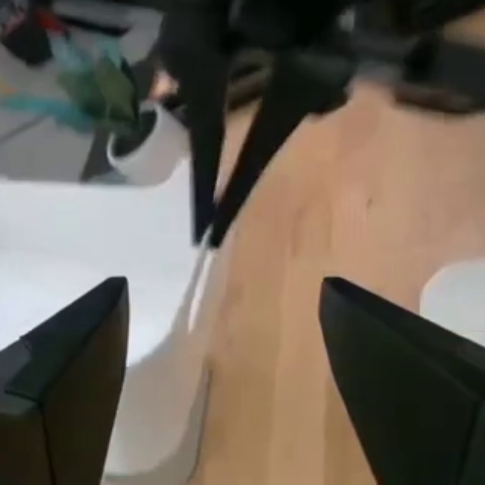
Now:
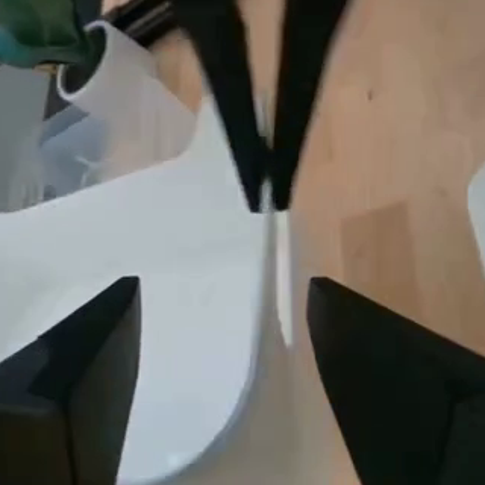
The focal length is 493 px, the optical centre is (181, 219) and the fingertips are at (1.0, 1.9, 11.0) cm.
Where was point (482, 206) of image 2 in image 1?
[431, 306]
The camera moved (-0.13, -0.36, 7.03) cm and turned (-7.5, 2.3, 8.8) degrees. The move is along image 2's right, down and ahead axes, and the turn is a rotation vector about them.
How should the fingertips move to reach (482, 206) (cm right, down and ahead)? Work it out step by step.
Same point in image 1: (431, 306)
Lens distortion: small
Without the rotation = (431, 306) rotated by (7.5, -2.3, -8.8) degrees = (410, 203)
Parallax in x = 410 − 482 = -72 px
Pixels from centre = 410 − 181 = 229 px
Depth = (focal length × move right − pixels from centre × move ahead) ÷ parallax = (493 × (-0.13) − 229 × 7.03) ÷ (-72) = (-64.09 − 1609.87) ÷ (-72) = -1673.96 ÷ (-72) = 23.2 cm
Right of the camera = (x − centre x) × depth ÷ focal length = (482 − 181) × 23.2 ÷ 493 = 14.2 cm
Down from the camera = (y − centre y) × depth ÷ focal length = (206 − 219) × 23.2 ÷ 493 = -0.6 cm
From the fingertips = (right, down, depth) − fingertips = (14.2, -0.6, 23.2) − (1.0, 1.9, 11.0) = (13.2, -2.5, 12.2) cm
Is that point where the fingertips would close? no
